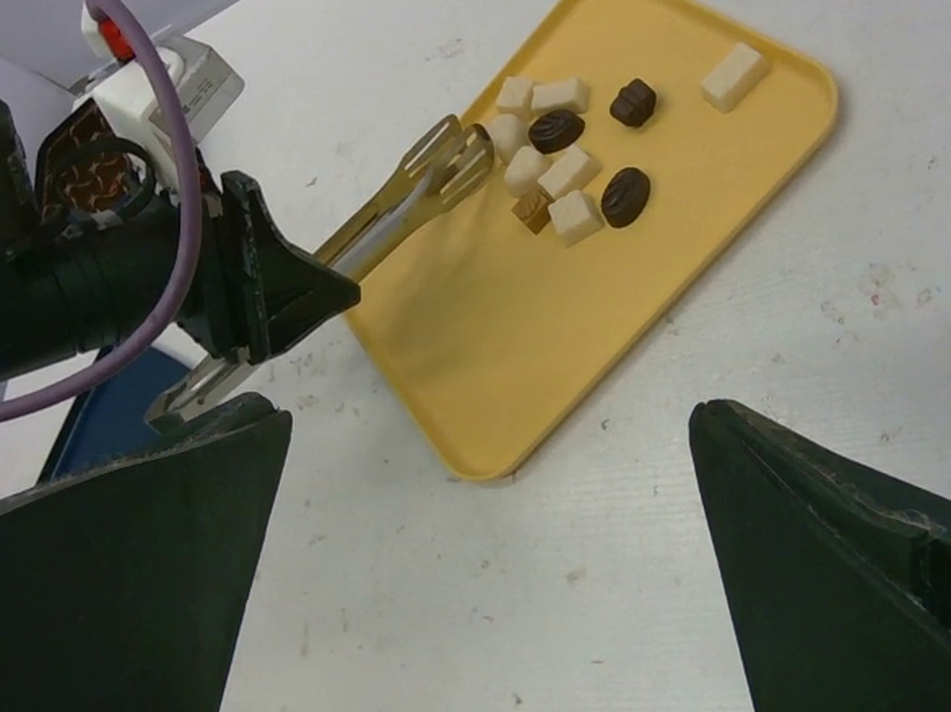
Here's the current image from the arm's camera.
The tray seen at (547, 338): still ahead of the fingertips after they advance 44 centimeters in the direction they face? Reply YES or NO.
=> NO
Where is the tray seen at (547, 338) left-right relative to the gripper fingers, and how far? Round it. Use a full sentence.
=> Measured sideways from the fingers, the position of the tray seen at (547, 338) is 0.03 meters to the right.
